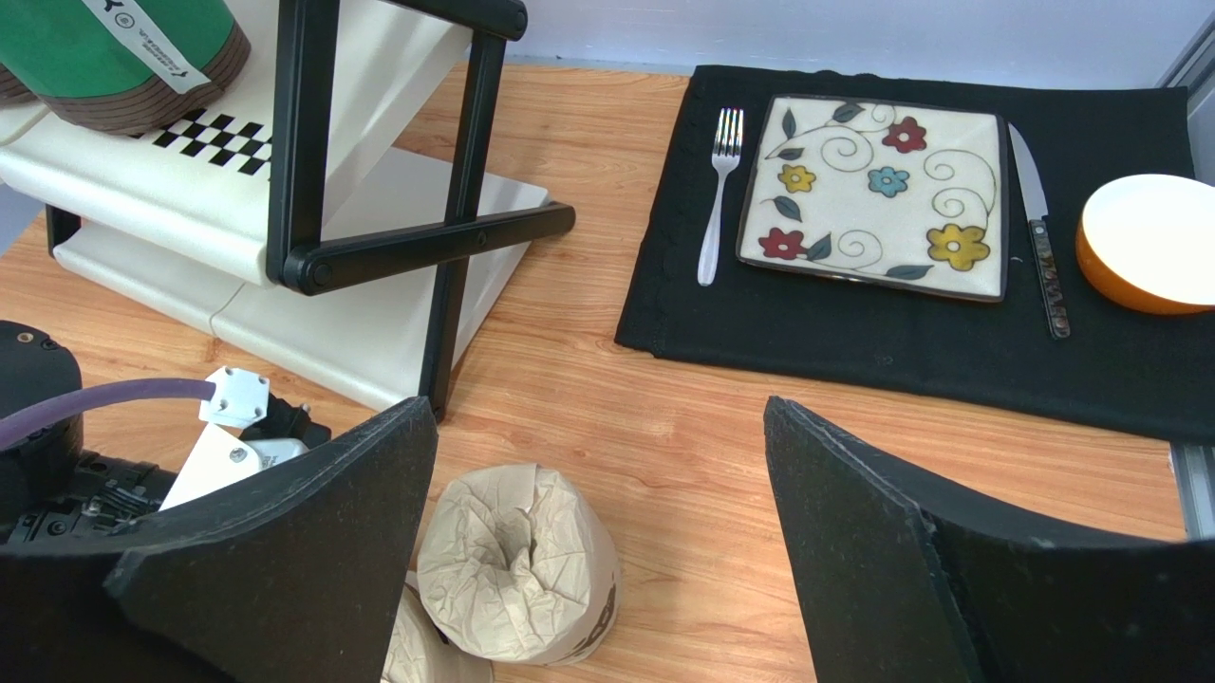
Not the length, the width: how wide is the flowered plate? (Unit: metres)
I'd say 0.213 m.

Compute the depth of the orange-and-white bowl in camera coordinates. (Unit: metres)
Around 0.455 m.

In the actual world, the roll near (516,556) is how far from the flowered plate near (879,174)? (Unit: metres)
Somewhere around 0.458 m.

